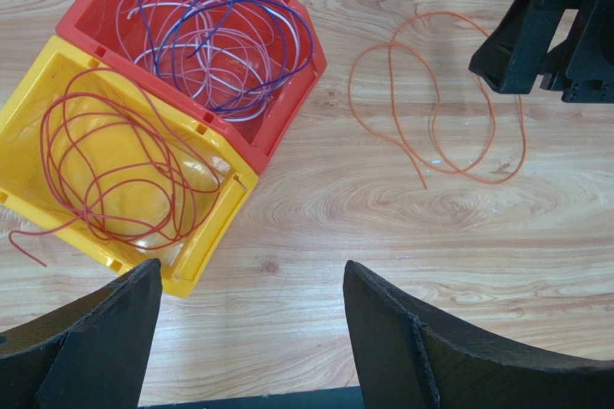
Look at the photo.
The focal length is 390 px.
the adjoining yellow bin at pixel (211,231) axial distance ahead of gripper ... 12cm
gripper lateral delta to the red bin at pixel (293,113) ... 3cm to the right
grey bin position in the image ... not in frame
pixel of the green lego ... no green lego visible
